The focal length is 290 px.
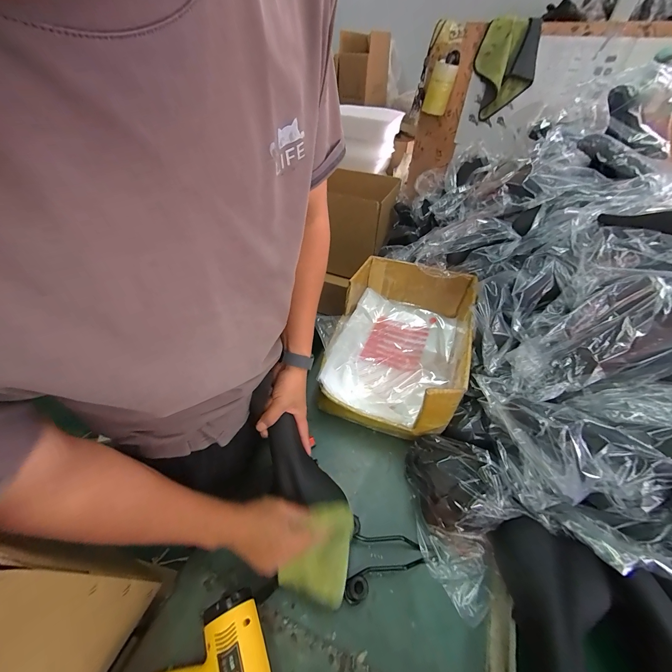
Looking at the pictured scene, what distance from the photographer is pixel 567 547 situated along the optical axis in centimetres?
47.9

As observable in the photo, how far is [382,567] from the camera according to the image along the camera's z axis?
516 mm

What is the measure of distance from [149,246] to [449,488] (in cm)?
60.0

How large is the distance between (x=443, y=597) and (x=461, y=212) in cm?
93.9

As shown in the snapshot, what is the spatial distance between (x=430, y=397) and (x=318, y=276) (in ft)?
0.962

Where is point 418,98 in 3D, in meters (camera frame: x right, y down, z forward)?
(0.306, -0.877, 1.067)

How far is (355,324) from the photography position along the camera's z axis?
84.1 centimetres

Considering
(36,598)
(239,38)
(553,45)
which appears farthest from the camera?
(553,45)

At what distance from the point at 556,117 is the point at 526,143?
9.4 centimetres

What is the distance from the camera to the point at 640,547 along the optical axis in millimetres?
429

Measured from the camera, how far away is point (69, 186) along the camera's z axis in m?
0.138

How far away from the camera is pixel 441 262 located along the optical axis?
0.788m

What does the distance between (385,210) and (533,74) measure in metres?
0.595

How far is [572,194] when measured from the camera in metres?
0.625

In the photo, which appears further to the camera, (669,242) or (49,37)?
(669,242)

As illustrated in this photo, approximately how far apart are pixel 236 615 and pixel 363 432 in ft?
1.278

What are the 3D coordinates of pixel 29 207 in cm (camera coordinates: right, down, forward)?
(-13.9, -5.8, 13.1)

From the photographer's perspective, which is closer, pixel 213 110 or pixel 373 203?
pixel 213 110

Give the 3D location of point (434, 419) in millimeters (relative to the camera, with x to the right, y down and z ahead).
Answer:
(198, 166, 577)

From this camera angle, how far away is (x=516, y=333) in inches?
22.34

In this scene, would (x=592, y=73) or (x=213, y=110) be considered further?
(x=592, y=73)

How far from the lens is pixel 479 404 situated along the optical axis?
620mm

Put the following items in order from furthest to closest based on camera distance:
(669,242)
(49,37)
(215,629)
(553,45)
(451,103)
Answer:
(451,103) → (553,45) → (669,242) → (215,629) → (49,37)
